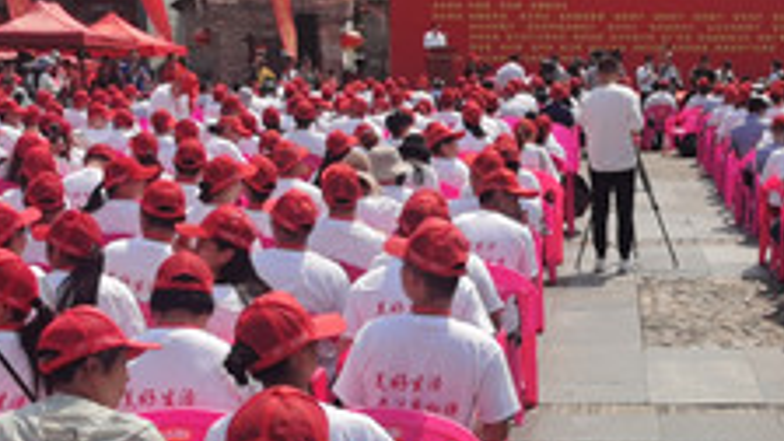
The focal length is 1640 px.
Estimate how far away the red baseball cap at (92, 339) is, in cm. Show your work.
Opposite edges: (37, 366), (145, 341)
Real span ≈ 26.1 cm
Apparent span = √((145 − 37)² + (366 − 341)²) = 111 px
Distance = focal length × real span ÷ apparent span = 1640 × 26.1 ÷ 111 = 385.6 cm
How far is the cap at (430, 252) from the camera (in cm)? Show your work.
Opposite edges: (401, 250), (470, 250)
Real span ≈ 20.5 cm
Apparent span = 470 − 401 = 69 px
Distance = focal length × real span ÷ apparent span = 1640 × 20.5 ÷ 69 = 487.2 cm
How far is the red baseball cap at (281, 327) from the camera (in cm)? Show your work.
Opposite edges: (231, 360), (343, 318)
Real span ≈ 27.9 cm
Apparent span = √((343 − 231)² + (360 − 318)²) = 120 px
Distance = focal length × real span ÷ apparent span = 1640 × 27.9 ÷ 120 = 381.3 cm
